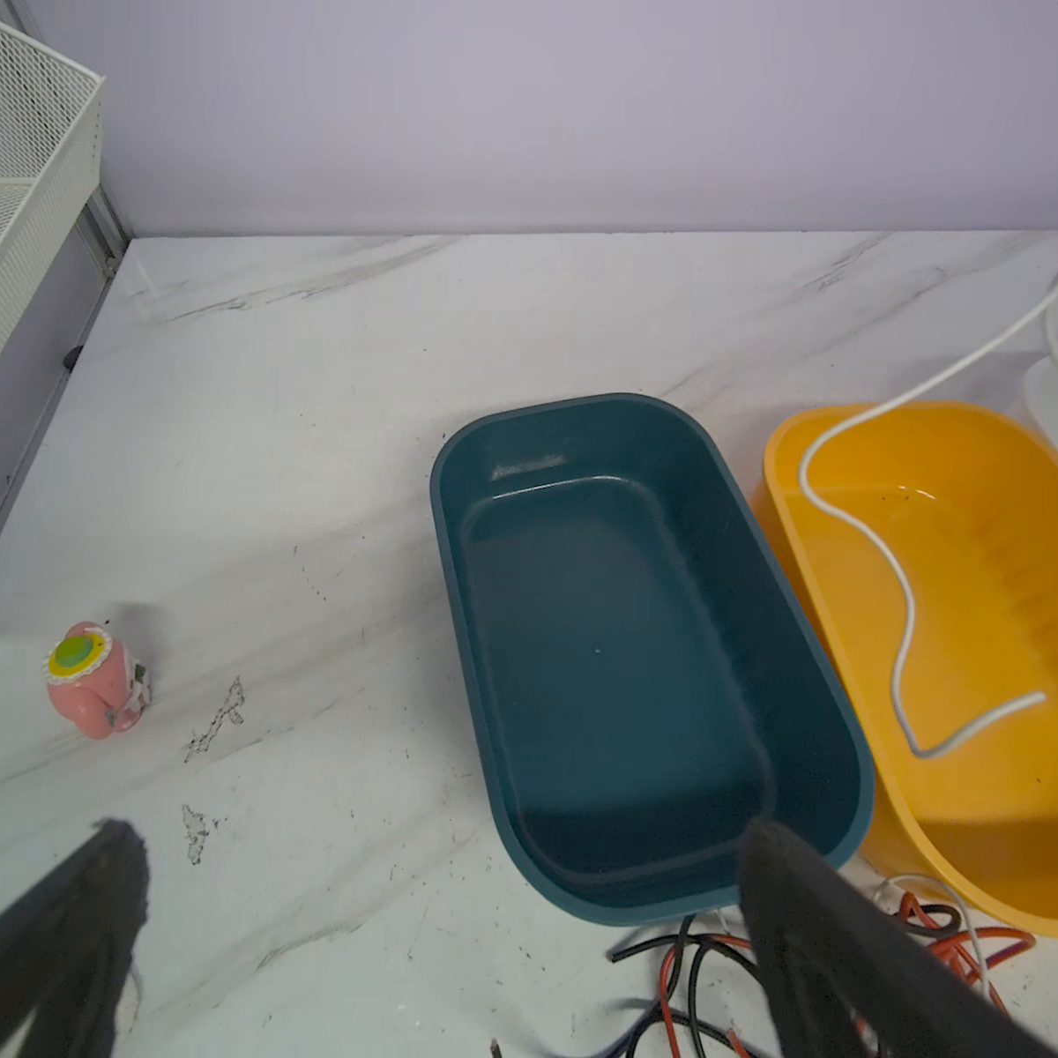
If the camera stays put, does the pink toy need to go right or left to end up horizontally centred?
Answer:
right
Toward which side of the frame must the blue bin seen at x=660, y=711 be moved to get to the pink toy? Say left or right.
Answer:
left
